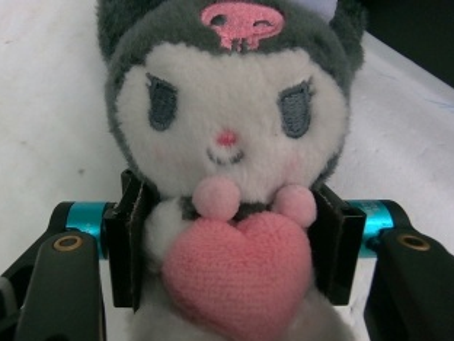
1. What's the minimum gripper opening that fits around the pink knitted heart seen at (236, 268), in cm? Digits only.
2.3
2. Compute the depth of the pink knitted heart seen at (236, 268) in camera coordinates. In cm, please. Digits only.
5.1
